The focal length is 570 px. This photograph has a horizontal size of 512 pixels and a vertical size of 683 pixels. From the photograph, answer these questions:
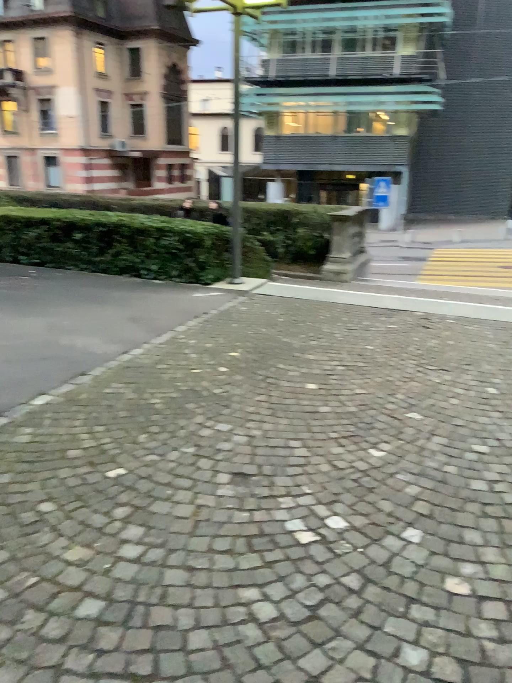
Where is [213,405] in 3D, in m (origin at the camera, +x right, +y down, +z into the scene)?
(-0.27, 0.47, 3.71)

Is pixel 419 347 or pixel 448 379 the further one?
pixel 419 347

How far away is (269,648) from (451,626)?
0.64 meters

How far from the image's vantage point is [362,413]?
12.0 feet

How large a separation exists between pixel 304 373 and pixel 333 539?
201 centimetres

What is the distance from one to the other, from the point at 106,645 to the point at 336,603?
2.62 feet

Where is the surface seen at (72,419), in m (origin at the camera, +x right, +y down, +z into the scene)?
(-1.11, 0.52, 3.44)

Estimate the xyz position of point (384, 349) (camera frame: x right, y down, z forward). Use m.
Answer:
(1.12, 0.13, 4.91)

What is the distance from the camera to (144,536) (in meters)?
2.37

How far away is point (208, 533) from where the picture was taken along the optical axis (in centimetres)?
241

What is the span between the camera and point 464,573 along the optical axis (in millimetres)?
2215

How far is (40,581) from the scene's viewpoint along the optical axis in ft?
6.90

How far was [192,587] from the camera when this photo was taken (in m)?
2.10

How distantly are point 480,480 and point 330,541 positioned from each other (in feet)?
3.28

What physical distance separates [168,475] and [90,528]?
528 mm

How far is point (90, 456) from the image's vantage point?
3.01 m

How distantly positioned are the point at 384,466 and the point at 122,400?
174cm

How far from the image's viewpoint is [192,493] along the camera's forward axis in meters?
2.70

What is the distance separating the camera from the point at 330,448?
3.19 m
